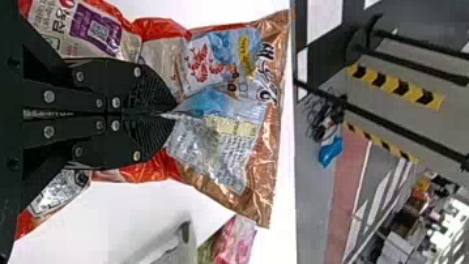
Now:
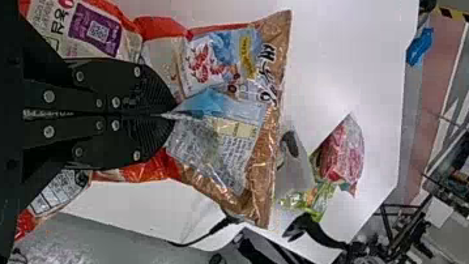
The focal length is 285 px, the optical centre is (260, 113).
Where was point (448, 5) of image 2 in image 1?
[353, 123]
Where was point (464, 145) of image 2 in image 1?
[376, 244]
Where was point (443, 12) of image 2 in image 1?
[349, 127]
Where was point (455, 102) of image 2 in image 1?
[365, 203]
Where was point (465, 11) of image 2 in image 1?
[364, 129]
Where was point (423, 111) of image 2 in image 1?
[338, 207]
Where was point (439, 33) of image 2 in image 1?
[348, 142]
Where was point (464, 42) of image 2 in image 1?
[369, 151]
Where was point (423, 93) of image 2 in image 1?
[336, 191]
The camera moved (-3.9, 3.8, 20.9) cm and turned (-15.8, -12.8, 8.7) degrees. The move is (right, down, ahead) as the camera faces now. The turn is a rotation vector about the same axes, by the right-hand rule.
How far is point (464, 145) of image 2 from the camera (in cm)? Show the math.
Match in image 1: (376, 244)
Lens distortion: small
Corrected for the turn = (376, 244) rotated by (15.8, 12.8, -8.7) degrees = (460, 144)
Parallax in x = 460 - 464 = -4 px, too small to triangulate
Depth ≈ 939.6 cm
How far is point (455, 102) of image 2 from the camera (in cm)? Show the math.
Match in image 1: (365, 203)
Lens distortion: small
Corrected for the turn = (365, 203) rotated by (15.8, 12.8, -8.7) degrees = (447, 104)
Parallax in x = 447 - 455 = -8 px, too small to triangulate
Depth ≈ 510.3 cm
